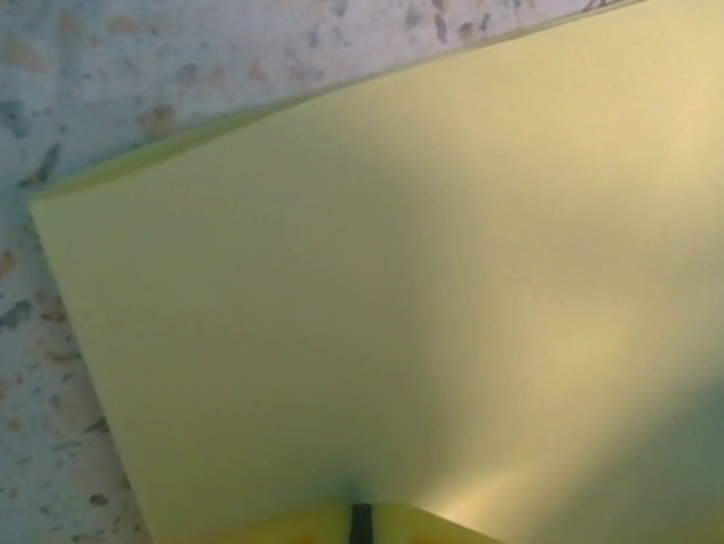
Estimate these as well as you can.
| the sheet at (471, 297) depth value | 88 millimeters |
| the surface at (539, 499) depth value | 110 millimeters |
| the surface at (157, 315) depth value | 71 millimeters |
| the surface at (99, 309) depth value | 68 millimeters |
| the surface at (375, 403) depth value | 87 millimeters |
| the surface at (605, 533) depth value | 122 millimeters |
